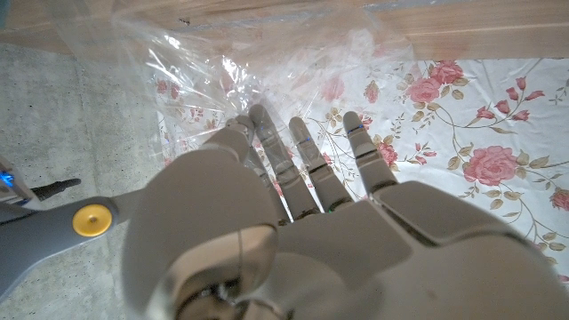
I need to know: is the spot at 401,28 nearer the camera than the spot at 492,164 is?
yes
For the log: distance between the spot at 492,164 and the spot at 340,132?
33 centimeters
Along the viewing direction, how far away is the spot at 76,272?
77 centimeters
